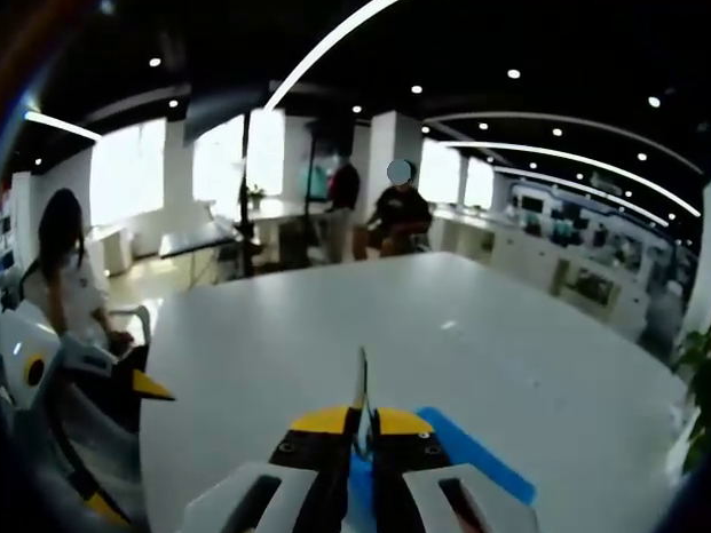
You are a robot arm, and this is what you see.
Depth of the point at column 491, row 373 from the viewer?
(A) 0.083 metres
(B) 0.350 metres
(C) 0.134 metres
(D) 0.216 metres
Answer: (B) 0.350 metres
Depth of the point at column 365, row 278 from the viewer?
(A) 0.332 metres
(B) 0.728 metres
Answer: (B) 0.728 metres
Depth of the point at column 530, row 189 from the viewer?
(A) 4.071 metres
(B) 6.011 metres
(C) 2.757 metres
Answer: (A) 4.071 metres
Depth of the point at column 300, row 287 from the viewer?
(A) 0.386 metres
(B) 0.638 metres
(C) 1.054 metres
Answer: (B) 0.638 metres
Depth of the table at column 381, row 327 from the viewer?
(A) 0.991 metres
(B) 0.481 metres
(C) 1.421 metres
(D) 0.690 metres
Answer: (B) 0.481 metres
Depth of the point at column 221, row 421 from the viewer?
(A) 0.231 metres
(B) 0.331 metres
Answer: (A) 0.231 metres
